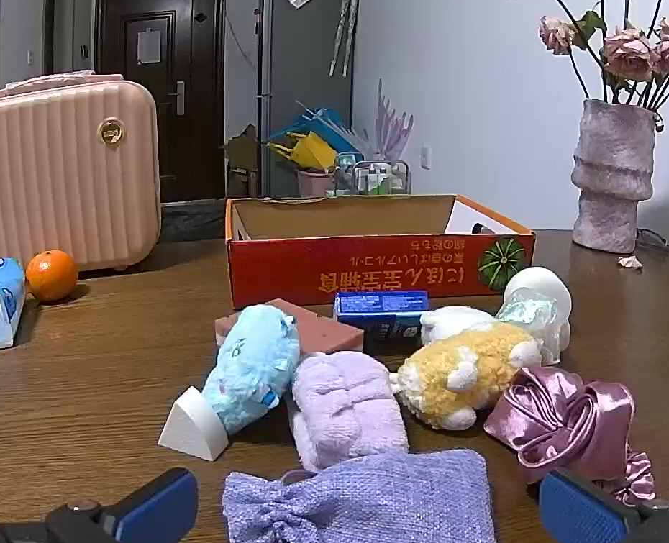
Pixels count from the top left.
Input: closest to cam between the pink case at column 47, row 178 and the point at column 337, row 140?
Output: pink case at column 47, row 178
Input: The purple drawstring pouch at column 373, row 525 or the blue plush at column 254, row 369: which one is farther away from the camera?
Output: blue plush
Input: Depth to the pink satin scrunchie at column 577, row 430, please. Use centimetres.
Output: 23.7
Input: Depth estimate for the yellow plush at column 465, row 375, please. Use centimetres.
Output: 31.9
